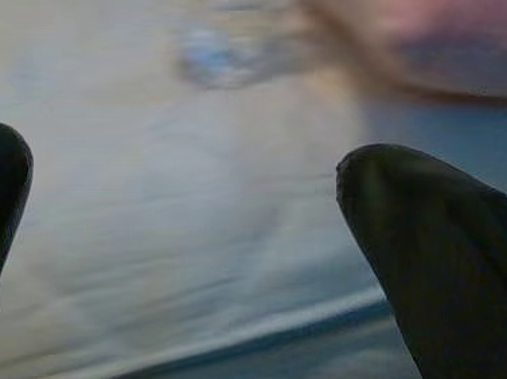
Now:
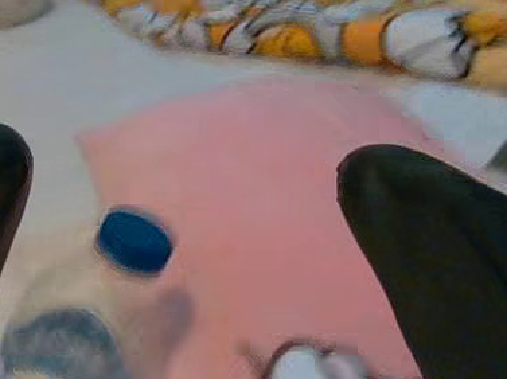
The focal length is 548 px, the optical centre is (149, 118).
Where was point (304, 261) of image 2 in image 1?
out of view
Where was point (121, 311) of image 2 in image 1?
out of view
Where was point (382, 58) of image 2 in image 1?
out of view
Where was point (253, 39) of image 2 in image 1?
out of view
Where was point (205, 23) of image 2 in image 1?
out of view
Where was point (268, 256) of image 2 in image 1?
out of view
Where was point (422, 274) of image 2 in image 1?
on the gripper
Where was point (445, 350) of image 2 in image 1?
on the gripper
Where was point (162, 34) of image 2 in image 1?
out of view
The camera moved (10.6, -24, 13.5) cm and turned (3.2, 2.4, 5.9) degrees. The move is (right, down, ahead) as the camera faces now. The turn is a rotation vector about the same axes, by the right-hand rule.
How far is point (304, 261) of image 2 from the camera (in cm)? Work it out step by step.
In image 1: out of view, so can't triangulate
Estimated depth ≈ 22.9 cm
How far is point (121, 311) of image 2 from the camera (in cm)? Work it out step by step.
In image 1: out of view, so can't triangulate
Estimated depth ≈ 23.7 cm
